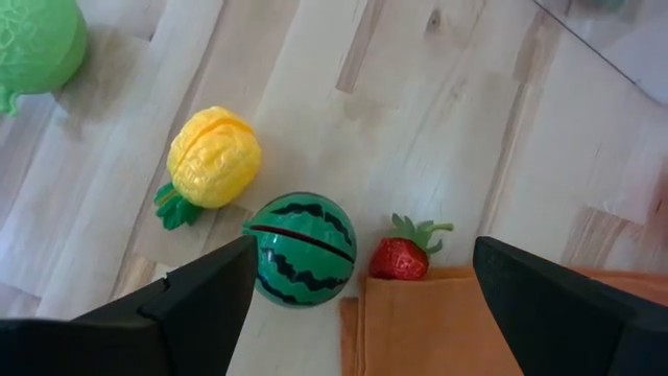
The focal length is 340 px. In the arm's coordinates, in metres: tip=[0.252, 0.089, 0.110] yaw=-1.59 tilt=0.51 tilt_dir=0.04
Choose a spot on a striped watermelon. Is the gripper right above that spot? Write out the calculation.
Striped watermelon: pixel (303, 249)
Where the gripper would land: (359, 247)
Offset right in the picture ≈ -0.029 m
Offset up in the picture ≈ 0.000 m
Picture right, in the arm's axes = (cos(yaw), sin(yaw)) = (cos(-1.59), sin(-1.59)) = (-0.019, -1.000)
Picture up, in the arm's axes = (-sin(yaw), cos(yaw)) = (1.000, -0.019)
Move = offset right * picture right + offset up * picture up = -0.029 * (-0.019, -1.000) + 0.000 * (1.000, -0.019) = (0.001, 0.029) m
Goal = tip + move = (0.252, 0.089) + (0.001, 0.029) = (0.253, 0.118) m
Distance to move = sqrt(0.001^2 + 0.029^2) = 0.029 m
Lined up (within 0.02 m)? 0.029 >= 0.02, so no
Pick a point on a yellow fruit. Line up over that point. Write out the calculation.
Yellow fruit: pixel (214, 157)
Where the gripper would land: (359, 247)
Offset right in the picture ≈ -0.078 m
Offset up in the picture ≈ 0.049 m
Picture right, in the arm's axes = (cos(yaw), sin(yaw)) = (cos(-1.59), sin(-1.59)) = (-0.019, -1.000)
Picture up, in the arm's axes = (-sin(yaw), cos(yaw)) = (1.000, -0.019)
Move = offset right * picture right + offset up * picture up = -0.078 * (-0.019, -1.000) + 0.049 * (1.000, -0.019) = (0.050, 0.077) m
Goal = tip + move = (0.252, 0.089) + (0.050, 0.077) = (0.302, 0.166) m
Distance to move = sqrt(0.050^2 + 0.077^2) = 0.092 m
Already lined up (within 0.02 m)? 0.092 >= 0.02, so no
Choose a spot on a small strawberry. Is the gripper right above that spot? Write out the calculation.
Small strawberry: pixel (402, 256)
Where the gripper would land: (359, 247)
Offset right in the picture ≈ 0.023 m
Offset up in the picture ≈ -0.005 m
Picture right, in the arm's axes = (cos(yaw), sin(yaw)) = (cos(-1.59), sin(-1.59)) = (-0.019, -1.000)
Picture up, in the arm's axes = (-sin(yaw), cos(yaw)) = (1.000, -0.019)
Move = offset right * picture right + offset up * picture up = 0.023 * (-0.019, -1.000) + (-0.005) * (1.000, -0.019) = (-0.005, -0.023) m
Goal = tip + move = (0.252, 0.089) + (-0.005, -0.023) = (0.247, 0.066) m
Distance to move = sqrt((-0.005)^2 + (-0.023)^2) = 0.024 m
Lined up (within 0.02 m)? 0.024 >= 0.02, so no
